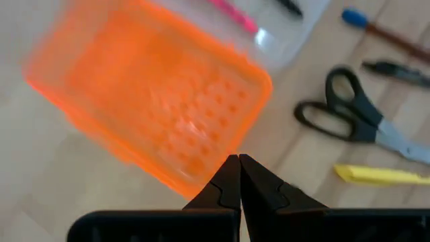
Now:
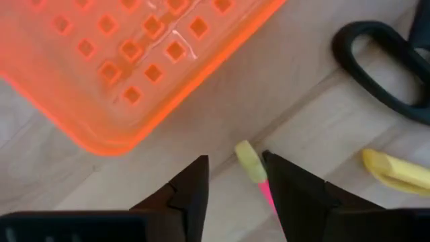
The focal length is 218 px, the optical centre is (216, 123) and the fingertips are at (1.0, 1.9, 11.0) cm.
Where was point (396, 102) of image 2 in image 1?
[340, 135]
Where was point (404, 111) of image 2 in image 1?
[345, 139]
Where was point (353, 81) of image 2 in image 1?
[312, 130]
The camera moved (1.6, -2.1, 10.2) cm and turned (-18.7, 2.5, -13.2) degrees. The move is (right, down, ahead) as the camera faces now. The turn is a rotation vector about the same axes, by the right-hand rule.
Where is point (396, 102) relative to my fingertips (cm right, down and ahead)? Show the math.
In image 1: (340, 135)
Lens distortion: small
Corrected for the turn = (340, 135) rotated by (18.7, -2.5, 13.2) degrees = (332, 91)
Parallax in x = 332 − 396 = -64 px
Pixels from centre = 332 − 216 = 116 px
Depth = (focal length × move right − pixels from centre × move ahead) / parallax = (218 × 1.6 − 116 × 10.2) / (-64) = (348.8 − 1183.2) / (-64) = -834.4 / (-64) = 13.0 cm
Right of the camera ≈ 10.9 cm
Down from the camera ≈ -1.3 cm
Offset = (right, down, depth) − fingertips = (10.9, -1.3, 13.0) − (1.0, 1.9, 11.0) = (9.9, -3.2, 2.0) cm
Between the fingers? no
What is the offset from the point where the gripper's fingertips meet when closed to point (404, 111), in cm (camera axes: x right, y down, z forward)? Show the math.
In image 1: (345, 139)
Lens distortion: small
Corrected for the turn = (345, 139) rotated by (18.7, -2.5, 13.2) degrees = (335, 96)
Parallax in x = 335 − 404 = -69 px
Pixels from centre = 335 − 216 = 119 px
Depth = (focal length × move right − pixels from centre × move ahead) / parallax = (218 × 1.6 − 119 × 10.2) / (-69) = (348.8 − 1213.8) / (-69) = -865 / (-69) = 12.5 cm
Right of the camera = (x − centre x) × depth / focal length = (404 − 216) × 12.5 / 218 = 10.8 cm
Down from the camera = (y − centre y) × depth / focal length = (111 − 123) × 12.5 / 218 = -0.7 cm
Offset = (right, down, depth) − fingertips = (10.8, -0.7, 12.5) − (1.0, 1.9, 11.0) = (9.8, -2.6, 1.5) cm
Between the fingers? no
